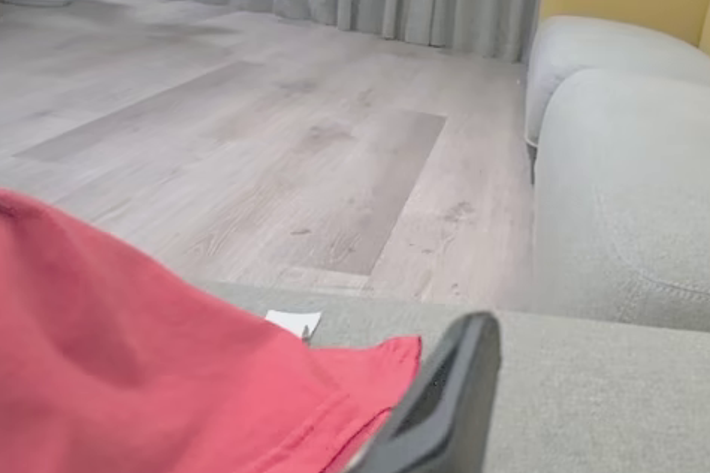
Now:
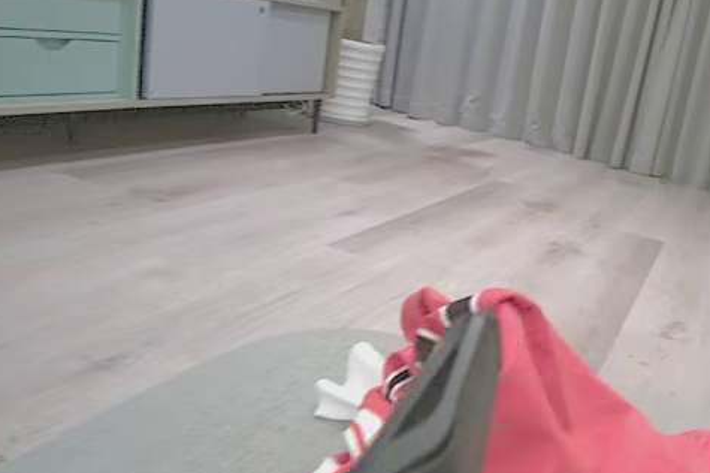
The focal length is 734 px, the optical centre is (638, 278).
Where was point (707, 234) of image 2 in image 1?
[496, 105]
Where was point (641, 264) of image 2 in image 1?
[421, 143]
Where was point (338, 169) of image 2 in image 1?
[29, 61]
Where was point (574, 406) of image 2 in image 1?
[150, 346]
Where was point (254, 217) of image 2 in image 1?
out of view
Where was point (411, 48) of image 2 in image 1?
out of view
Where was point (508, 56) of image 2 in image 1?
out of view
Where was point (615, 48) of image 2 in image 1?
out of view
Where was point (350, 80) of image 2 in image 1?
out of view
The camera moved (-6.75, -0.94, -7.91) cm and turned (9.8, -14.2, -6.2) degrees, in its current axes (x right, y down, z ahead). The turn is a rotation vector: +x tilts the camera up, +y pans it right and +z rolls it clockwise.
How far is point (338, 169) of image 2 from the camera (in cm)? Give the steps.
Match in image 1: (29, 61)
Lens distortion: too large to triangulate
Depth ~ 240.1 cm
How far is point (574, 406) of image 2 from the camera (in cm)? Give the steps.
Match in image 1: (150, 346)
Lens distortion: too large to triangulate
Depth ~ 33.6 cm
